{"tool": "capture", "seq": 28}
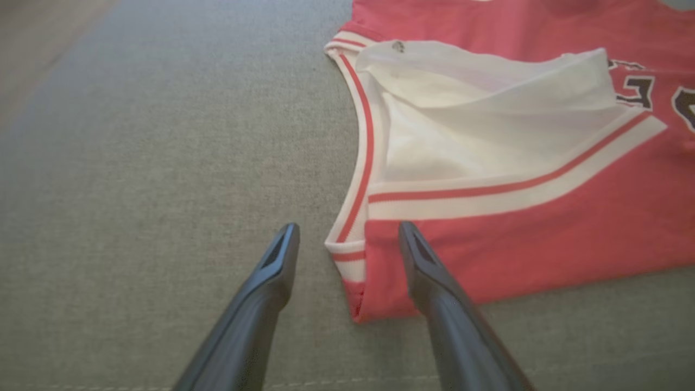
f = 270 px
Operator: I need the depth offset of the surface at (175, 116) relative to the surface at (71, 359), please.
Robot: 5.1 cm, approximately.
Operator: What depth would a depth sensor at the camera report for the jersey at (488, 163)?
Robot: About 13.1 cm.
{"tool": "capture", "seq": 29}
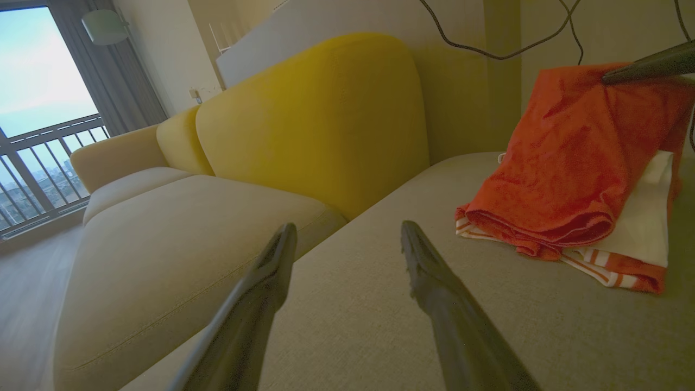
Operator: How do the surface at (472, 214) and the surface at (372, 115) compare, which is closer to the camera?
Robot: It looks like the surface at (472, 214) is nearer.
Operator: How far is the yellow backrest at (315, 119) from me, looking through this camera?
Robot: Approximately 58.5 cm.
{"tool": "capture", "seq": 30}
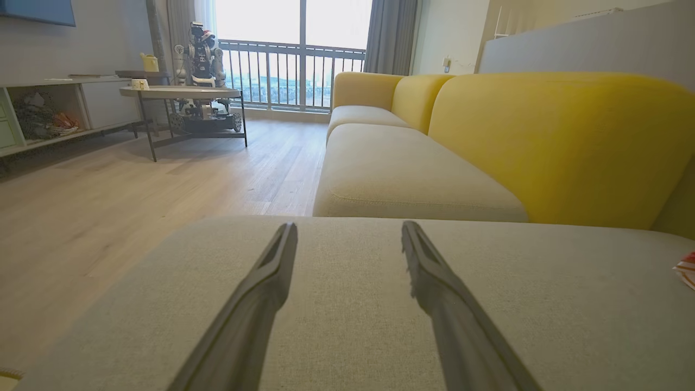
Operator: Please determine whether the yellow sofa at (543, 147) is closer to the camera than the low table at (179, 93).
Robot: yes
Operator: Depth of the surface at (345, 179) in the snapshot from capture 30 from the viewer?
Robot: Around 74.7 cm.
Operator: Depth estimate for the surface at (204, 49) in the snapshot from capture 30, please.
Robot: Depth: 231.1 cm.
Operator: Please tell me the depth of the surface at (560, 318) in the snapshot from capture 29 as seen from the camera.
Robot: Approximately 19.6 cm.
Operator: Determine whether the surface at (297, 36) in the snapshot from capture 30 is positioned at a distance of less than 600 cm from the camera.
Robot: yes
